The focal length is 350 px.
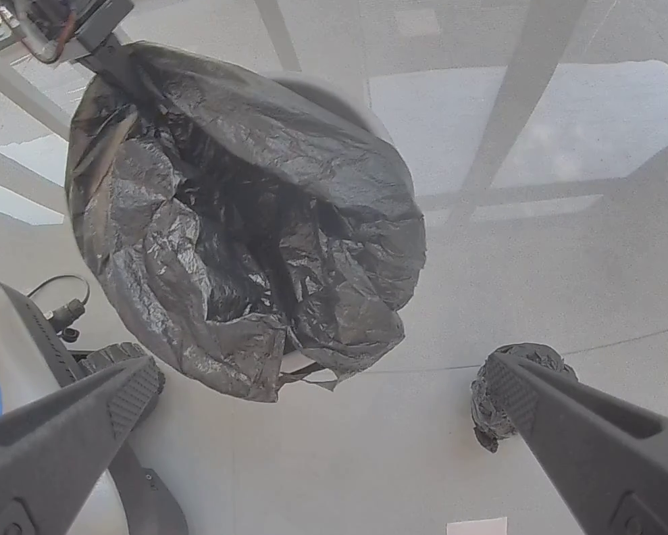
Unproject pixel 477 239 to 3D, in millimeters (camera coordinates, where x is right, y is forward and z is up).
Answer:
(176, 412, 30)

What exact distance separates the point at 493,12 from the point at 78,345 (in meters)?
0.89

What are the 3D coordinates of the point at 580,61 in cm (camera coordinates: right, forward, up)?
(40.8, 42.5, 30.9)

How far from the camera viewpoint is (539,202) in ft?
1.33

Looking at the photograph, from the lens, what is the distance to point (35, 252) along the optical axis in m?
0.53

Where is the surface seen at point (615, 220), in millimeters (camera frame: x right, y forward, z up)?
(367, 380, 43)

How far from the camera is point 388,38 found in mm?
495

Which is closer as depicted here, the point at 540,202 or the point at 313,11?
the point at 540,202

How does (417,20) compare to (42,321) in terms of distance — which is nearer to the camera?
(42,321)

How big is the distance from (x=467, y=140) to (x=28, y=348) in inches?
21.92

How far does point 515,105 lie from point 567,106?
0.08 meters

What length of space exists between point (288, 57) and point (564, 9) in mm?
522

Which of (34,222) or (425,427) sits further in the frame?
(34,222)

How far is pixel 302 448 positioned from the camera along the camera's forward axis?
15.55 inches

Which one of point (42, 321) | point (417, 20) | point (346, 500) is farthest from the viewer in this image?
point (417, 20)

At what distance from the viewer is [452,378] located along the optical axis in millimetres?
386

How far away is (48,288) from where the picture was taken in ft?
1.66

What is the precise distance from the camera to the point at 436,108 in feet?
1.49

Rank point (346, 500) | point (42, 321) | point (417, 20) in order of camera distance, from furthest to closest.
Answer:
point (417, 20)
point (346, 500)
point (42, 321)

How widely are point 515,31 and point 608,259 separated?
1.294 feet

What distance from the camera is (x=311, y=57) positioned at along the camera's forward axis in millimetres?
514

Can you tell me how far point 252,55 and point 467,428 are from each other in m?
0.65

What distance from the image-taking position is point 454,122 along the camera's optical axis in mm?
446
